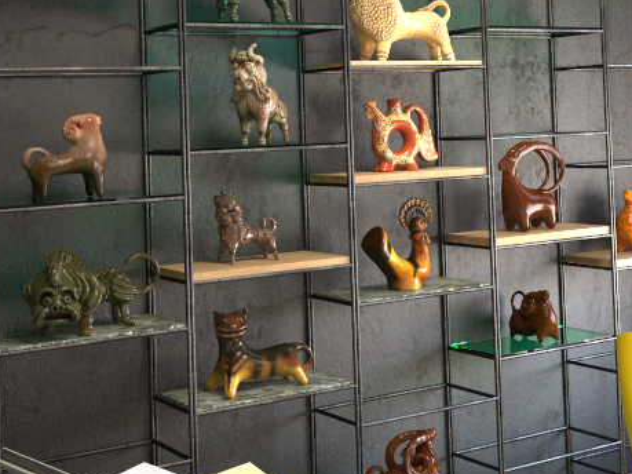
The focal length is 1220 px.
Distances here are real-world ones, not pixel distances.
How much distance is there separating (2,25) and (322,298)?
1.20 meters

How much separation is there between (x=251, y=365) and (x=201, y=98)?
0.76m

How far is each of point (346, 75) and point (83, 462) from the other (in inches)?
49.4

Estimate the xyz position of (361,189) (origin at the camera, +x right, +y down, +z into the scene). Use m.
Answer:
(0.14, -0.15, 3.80)

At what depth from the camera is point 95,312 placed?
11.2 feet

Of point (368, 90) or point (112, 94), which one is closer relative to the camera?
point (112, 94)

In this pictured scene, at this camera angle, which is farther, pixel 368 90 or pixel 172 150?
pixel 368 90

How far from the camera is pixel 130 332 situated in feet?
10.4

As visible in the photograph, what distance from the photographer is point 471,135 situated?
400 centimetres

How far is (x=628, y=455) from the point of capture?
442 cm

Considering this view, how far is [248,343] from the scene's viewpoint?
143 inches

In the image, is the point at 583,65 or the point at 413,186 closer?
the point at 413,186

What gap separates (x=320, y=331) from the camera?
376 centimetres

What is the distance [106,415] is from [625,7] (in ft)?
7.55

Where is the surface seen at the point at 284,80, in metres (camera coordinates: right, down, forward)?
(-0.10, -0.47, 3.65)

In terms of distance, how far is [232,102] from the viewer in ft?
11.1

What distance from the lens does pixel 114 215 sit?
3.42m

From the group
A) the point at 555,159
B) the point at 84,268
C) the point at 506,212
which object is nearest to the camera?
the point at 84,268

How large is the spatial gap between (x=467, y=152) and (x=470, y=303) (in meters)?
0.50

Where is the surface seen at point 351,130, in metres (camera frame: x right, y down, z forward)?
(0.10, -0.30, 3.45)

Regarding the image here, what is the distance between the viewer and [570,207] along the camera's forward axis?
423 cm

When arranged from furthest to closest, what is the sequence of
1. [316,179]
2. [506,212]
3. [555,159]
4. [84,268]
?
[555,159], [506,212], [316,179], [84,268]

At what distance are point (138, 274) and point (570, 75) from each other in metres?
1.70
